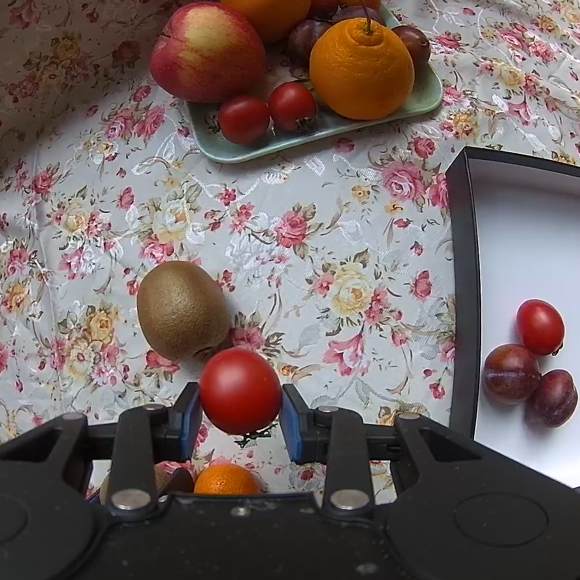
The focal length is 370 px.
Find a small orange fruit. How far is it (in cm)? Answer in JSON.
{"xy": [217, 479], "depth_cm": 19.5}
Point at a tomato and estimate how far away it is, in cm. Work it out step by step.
Position in the image: (239, 385)
Edges: (226, 350), (253, 431)
Span in the image = sqrt((253 - 226)^2 + (431 - 350)^2) = 85 px
True span: about 3.0 cm
Depth = focal length * true span / span in the image = 370 * 3.0 / 85 = 13.1 cm
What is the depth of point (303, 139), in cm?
22.1
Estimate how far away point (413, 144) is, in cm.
21.2
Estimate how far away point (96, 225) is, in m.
0.26
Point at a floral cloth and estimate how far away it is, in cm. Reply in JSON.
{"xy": [14, 170], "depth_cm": 28.1}
